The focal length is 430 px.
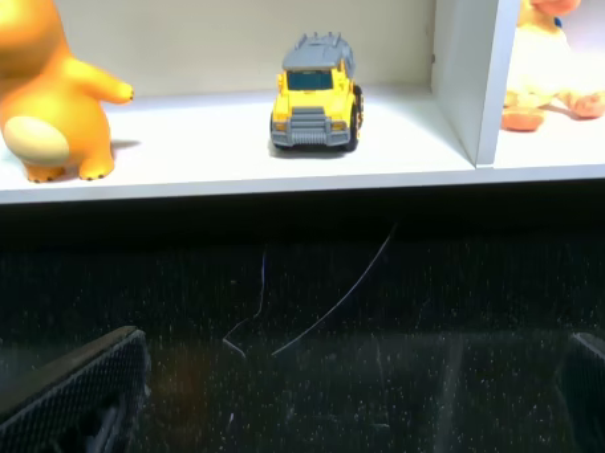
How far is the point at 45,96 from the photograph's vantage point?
0.949 feet

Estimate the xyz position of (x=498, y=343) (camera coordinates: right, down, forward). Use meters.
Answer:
(0.133, 0.079, 0.282)

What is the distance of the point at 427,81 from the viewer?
439 mm

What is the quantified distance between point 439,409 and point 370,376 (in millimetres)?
46

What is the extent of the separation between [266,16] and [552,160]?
0.292 m

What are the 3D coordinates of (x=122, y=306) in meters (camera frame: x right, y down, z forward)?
(-0.142, 0.064, 0.349)

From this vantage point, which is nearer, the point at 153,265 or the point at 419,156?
the point at 419,156

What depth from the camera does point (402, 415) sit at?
0.806 feet

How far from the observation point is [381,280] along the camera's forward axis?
0.348 m

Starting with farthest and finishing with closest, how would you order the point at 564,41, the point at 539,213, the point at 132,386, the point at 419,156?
the point at 539,213 → the point at 564,41 → the point at 419,156 → the point at 132,386

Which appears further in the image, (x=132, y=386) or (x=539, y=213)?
(x=539, y=213)

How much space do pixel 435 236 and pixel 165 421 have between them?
266 millimetres

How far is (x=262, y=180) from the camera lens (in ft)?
0.989

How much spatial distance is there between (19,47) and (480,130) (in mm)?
292

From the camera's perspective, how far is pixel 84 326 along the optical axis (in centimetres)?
33.5

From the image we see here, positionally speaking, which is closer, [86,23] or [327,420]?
[327,420]

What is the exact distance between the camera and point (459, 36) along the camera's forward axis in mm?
318

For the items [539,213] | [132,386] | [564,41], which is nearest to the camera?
[132,386]

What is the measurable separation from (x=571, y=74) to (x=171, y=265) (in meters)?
0.382

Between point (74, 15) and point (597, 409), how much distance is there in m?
0.512

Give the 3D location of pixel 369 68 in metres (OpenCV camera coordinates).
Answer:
(0.069, -0.163, 0.438)

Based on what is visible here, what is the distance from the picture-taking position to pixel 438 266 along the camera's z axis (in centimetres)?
35.4

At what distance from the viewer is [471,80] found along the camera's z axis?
0.969ft
